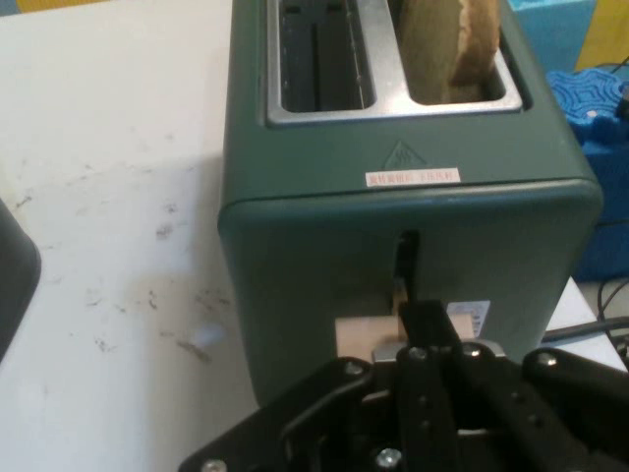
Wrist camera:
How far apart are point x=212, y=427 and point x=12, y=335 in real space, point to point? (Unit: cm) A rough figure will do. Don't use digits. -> Thirteen centimetres.
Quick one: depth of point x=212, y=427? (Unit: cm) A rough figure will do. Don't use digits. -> Thirty-one centimetres.
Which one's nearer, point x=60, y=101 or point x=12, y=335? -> Point x=12, y=335.
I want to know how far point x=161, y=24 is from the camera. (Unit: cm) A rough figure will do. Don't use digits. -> Fifty-five centimetres.
